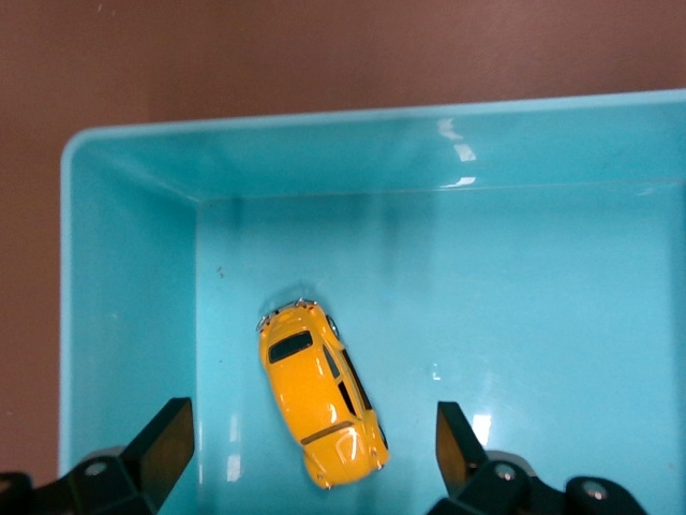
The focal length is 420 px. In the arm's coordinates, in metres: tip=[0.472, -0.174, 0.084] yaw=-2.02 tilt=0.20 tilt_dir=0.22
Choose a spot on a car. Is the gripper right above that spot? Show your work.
Car: pixel (323, 396)
Spot straight below the gripper: (339, 373)
Offset right in the picture: about -0.008 m
Offset up in the picture: about -0.011 m
Picture right, in the arm's axes = (cos(yaw), sin(yaw)) = (cos(-2.02), sin(-2.02)) = (-0.434, -0.901)
Picture up, in the arm's axes = (-sin(yaw), cos(yaw)) = (0.901, -0.434)
Move = offset right * picture right + offset up * picture up = -0.008 * (-0.434, -0.901) + (-0.011) * (0.901, -0.434) = (-0.006, 0.012) m
New position = tip + move = (0.472, -0.174) + (-0.006, 0.012) = (0.466, -0.162) m
Distance to move = sqrt((-0.006)^2 + 0.012^2) = 0.013 m
Lined up (within 0.02 m)? 0.013 < 0.02, so yes
